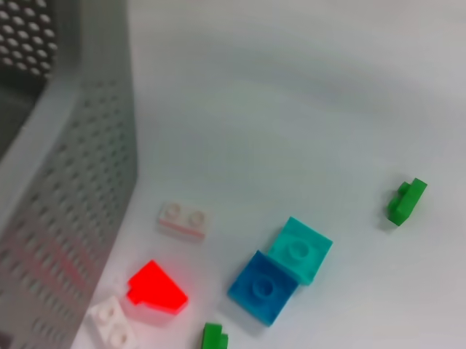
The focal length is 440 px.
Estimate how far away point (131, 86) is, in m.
0.220
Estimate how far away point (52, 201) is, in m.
0.161
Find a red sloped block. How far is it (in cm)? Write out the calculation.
Pixel: (153, 289)
Opposite edges: (135, 274), (173, 313)
Apparent span = √((173 - 135)² + (313 - 274)²) = 54 px
Physical span ≈ 3.1 cm
Depth = focal length · physical span / apparent span = 440 · 3.1 / 54 = 25.3 cm
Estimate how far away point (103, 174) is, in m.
0.210
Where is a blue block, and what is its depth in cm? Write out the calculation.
Pixel: (263, 289)
Opposite edges: (247, 310), (279, 267)
Apparent span = √((279 - 247)² + (310 - 267)²) = 54 px
Physical span ≈ 3.3 cm
Depth = focal length · physical span / apparent span = 440 · 3.3 / 54 = 26.9 cm
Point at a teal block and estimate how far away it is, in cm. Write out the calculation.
Pixel: (300, 249)
Opposite edges: (276, 238), (321, 265)
Apparent span = √((321 - 276)² + (265 - 238)²) = 52 px
Physical span ≈ 3.2 cm
Depth = focal length · physical span / apparent span = 440 · 3.2 / 52 = 27.1 cm
